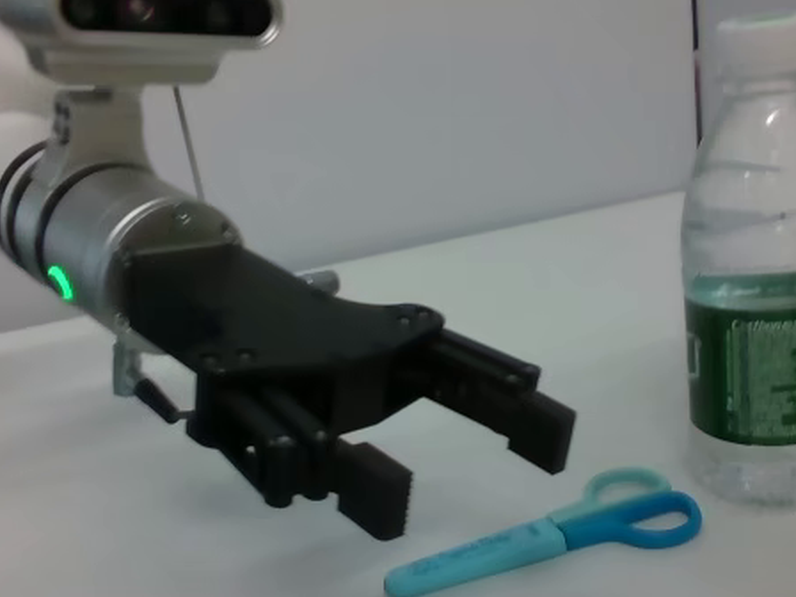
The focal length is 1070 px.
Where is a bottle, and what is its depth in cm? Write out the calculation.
Location: (766, 262)
Edge pixels: (768, 18), (768, 503)
Span in the image = 503 - 18 = 485 px
Actual span ≈ 17.3 cm
Distance from the camera = focal length * actual span / span in the image = 1070 * 17.3 / 485 = 38.2 cm
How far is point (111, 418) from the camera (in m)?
0.59
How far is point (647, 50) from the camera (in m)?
0.84
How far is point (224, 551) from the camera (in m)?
0.44
